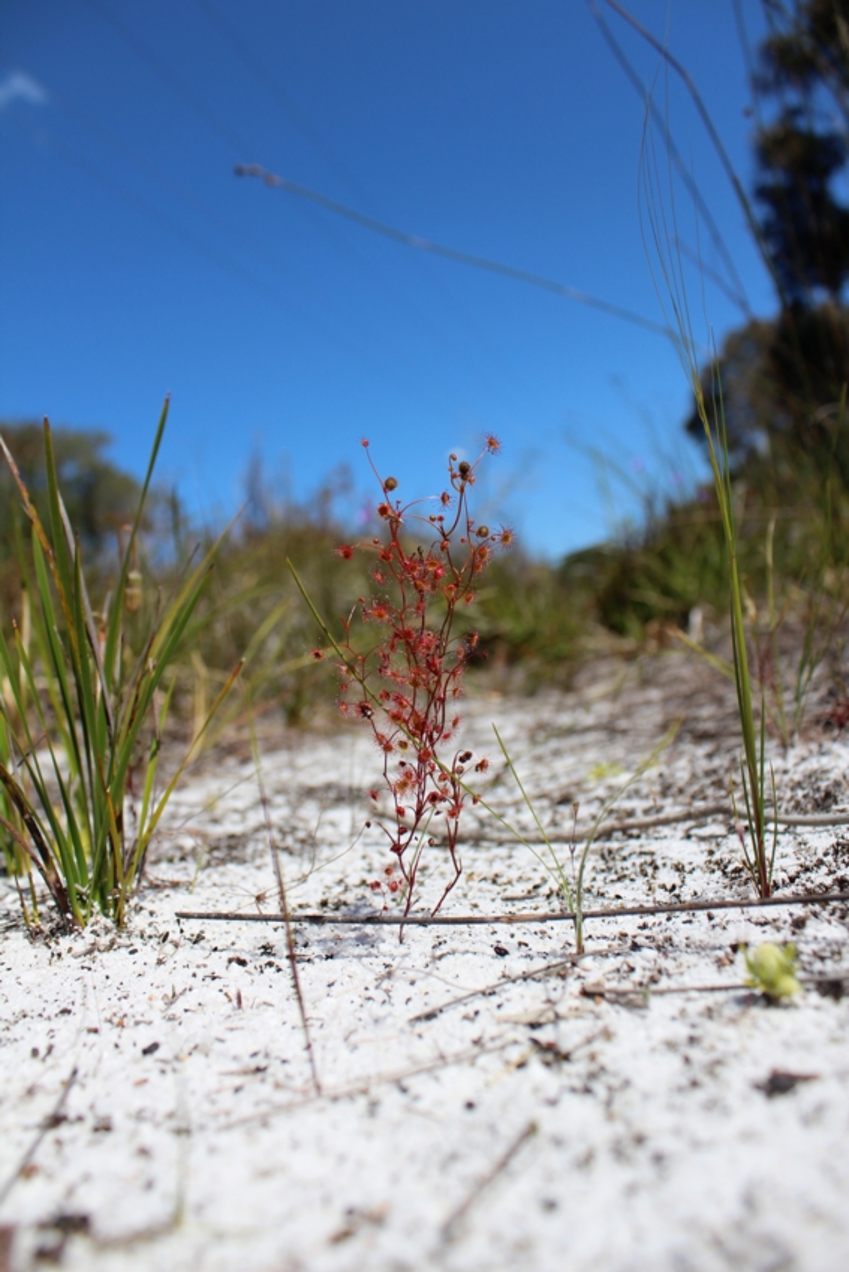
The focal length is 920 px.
**How wide is the red sundew plant from the gripper's point of view, in cm?**
about 5.0 centimeters

**Teleop here, how wide is the fallen branch located at 508,980 so I can set the jaws, in cm?**
about 0.2 centimeters

**Work out which of the small stick located at 288,930 and the red sundew plant is closer to the camera.**
the small stick

**What's the camera's distance to the fallen branch located at 508,980, in cm?**
about 26.5 centimeters

